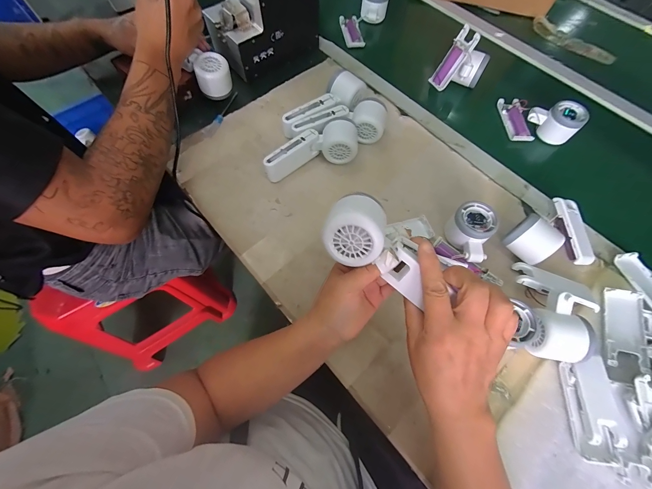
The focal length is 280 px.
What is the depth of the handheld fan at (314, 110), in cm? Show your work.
Edges: (287, 137), (359, 78)
Actual size ≈ 16.5 cm
Size in the image = √((359 - 287)² + (137 - 78)²) = 93 px
Distance = focal length · actual size / size in the image = 280 · 16.5 / 93 = 49.7 cm
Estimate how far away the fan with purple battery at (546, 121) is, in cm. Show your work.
Edges: (497, 111), (589, 114)
Actual size ≈ 17.0 cm
Size in the image = √((589 - 497)² + (114 - 111)²) = 92 px
Distance = focal length · actual size / size in the image = 280 · 17.0 / 92 = 51.7 cm
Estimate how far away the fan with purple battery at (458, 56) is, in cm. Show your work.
Edges: (477, 32), (440, 91)
Actual size ≈ 13.4 cm
Size in the image = √((477 - 440)² + (91 - 32)²) = 70 px
Distance = focal length · actual size / size in the image = 280 · 13.4 / 70 = 53.6 cm
